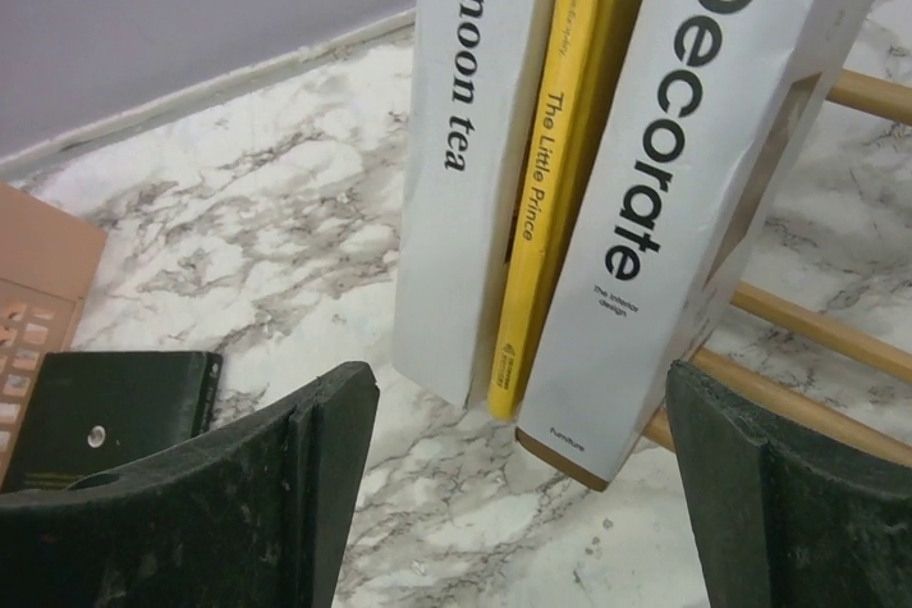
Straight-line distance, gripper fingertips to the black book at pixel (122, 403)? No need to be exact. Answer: Roughly 40 cm.
